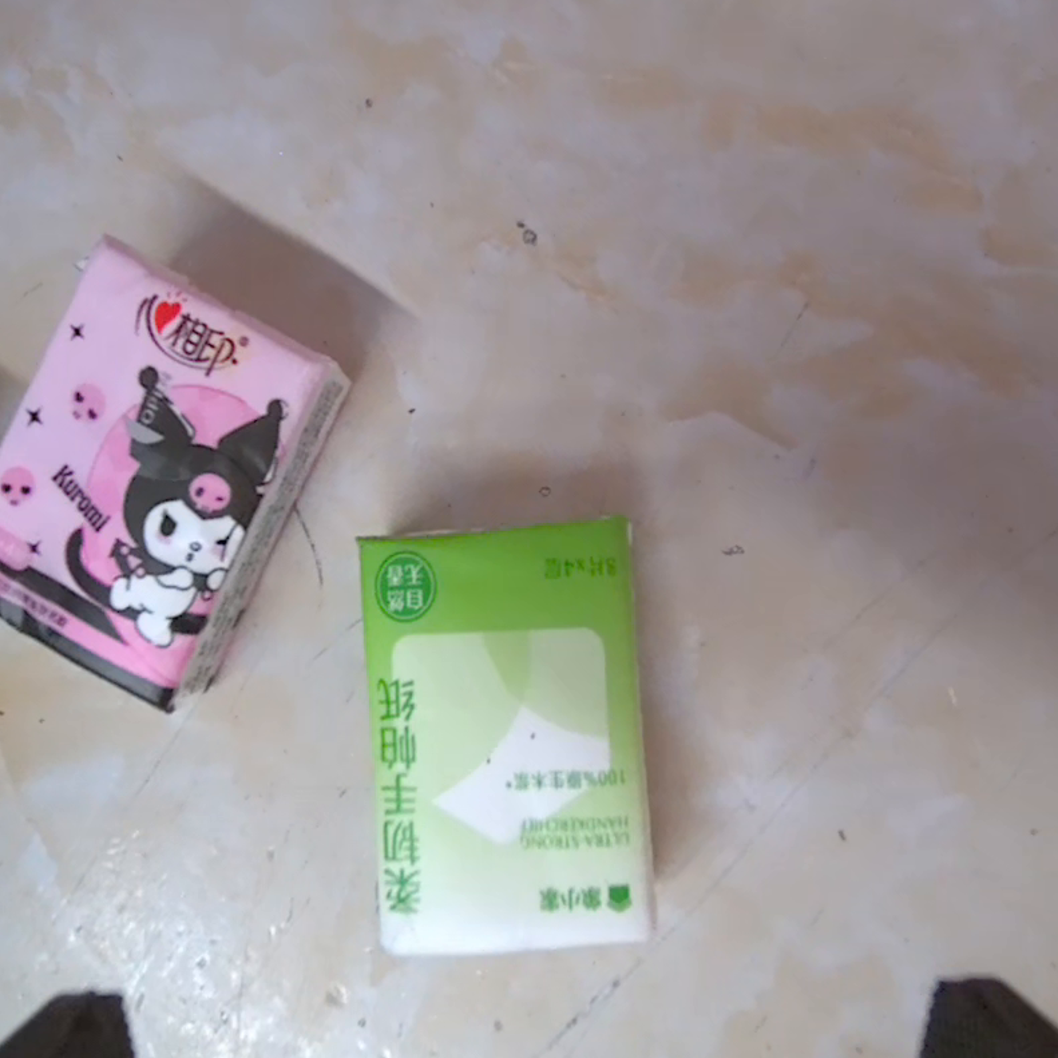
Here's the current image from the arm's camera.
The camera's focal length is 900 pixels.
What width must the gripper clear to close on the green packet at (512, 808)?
4.8cm

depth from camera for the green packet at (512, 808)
Around 16.3cm.

